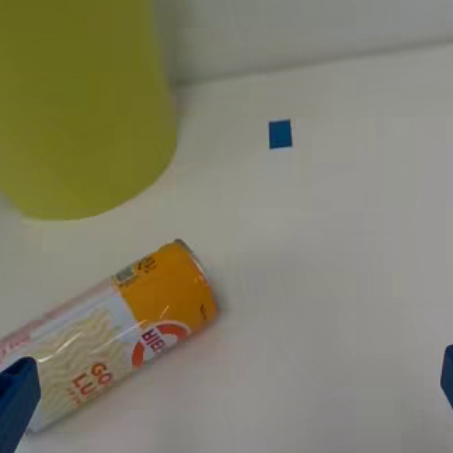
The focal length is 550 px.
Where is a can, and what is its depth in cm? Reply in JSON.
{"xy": [76, 352], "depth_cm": 28.4}
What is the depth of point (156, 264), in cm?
30.8
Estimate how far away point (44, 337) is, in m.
0.28
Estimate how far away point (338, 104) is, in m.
0.48
